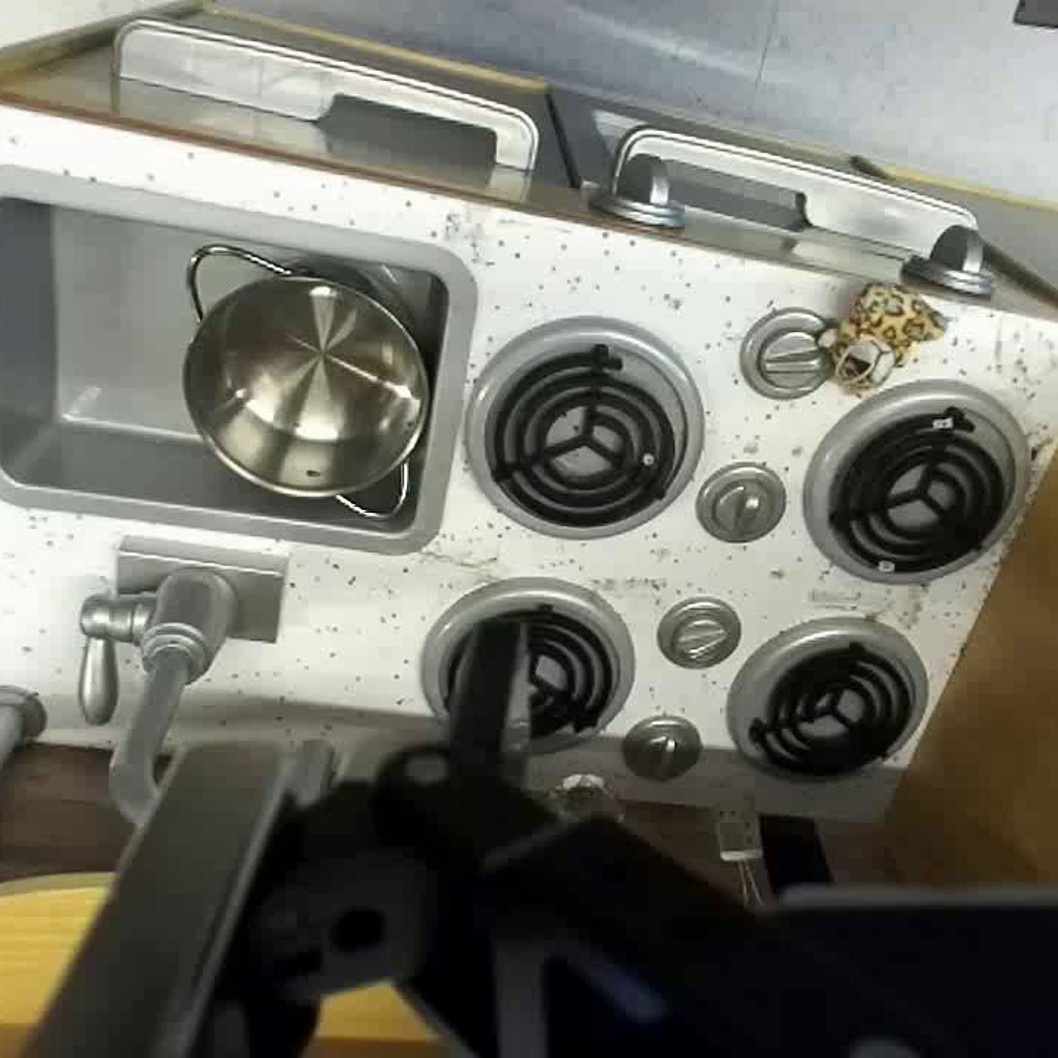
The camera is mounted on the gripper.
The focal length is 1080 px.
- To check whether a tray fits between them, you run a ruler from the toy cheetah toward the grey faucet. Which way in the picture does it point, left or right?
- Left
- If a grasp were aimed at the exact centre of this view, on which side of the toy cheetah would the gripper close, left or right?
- Left
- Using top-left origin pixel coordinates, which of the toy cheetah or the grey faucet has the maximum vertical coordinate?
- The grey faucet
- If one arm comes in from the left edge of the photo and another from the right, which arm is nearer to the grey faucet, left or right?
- Left
